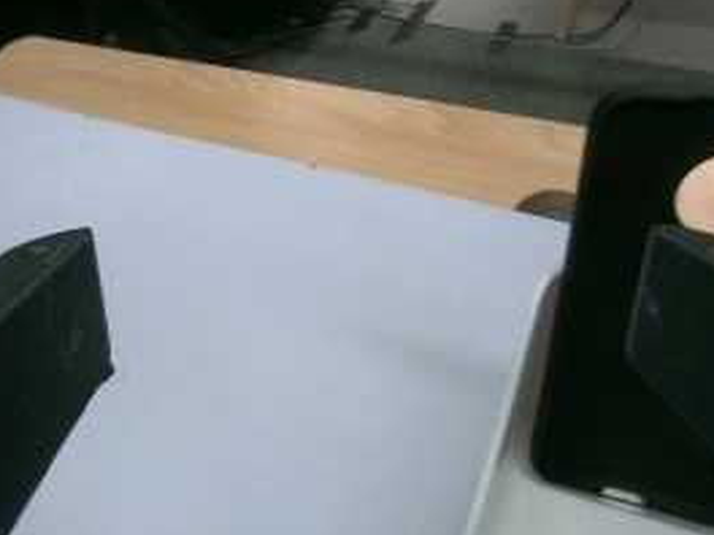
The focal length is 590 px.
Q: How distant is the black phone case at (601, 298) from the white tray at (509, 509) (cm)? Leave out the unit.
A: 10.3
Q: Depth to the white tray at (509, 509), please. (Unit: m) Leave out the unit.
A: 0.246
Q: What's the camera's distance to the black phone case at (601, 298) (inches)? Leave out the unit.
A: 7.8
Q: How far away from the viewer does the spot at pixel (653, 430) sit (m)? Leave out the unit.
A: 0.221
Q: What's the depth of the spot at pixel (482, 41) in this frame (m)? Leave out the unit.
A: 1.523
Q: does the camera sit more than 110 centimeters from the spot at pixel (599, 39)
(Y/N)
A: Y
